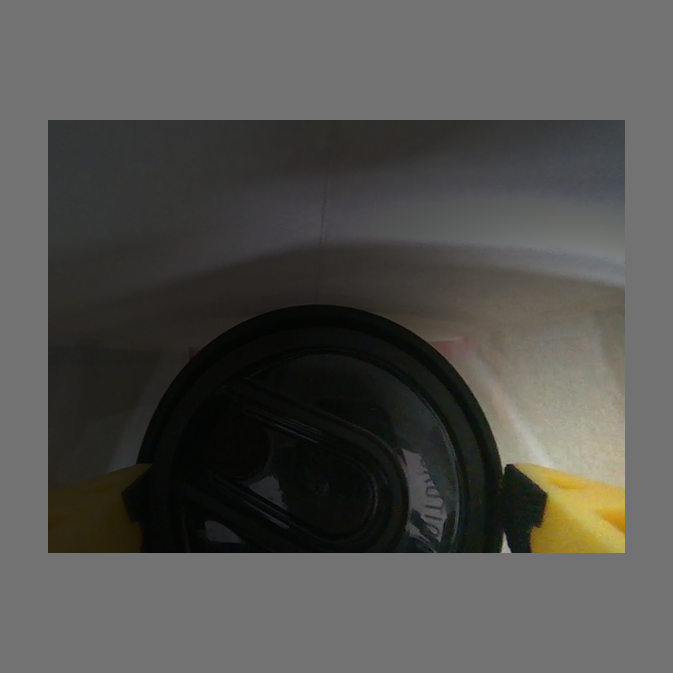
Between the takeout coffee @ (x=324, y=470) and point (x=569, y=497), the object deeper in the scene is the takeout coffee @ (x=324, y=470).
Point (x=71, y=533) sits 62 millimeters from the camera.
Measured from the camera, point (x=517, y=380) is 221 millimeters away.
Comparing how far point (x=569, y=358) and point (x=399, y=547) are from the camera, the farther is point (x=569, y=358).
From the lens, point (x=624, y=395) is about 226 millimeters away.
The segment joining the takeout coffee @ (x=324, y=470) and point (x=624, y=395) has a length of 202 millimeters.
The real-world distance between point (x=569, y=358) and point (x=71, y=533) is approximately 233 millimeters.
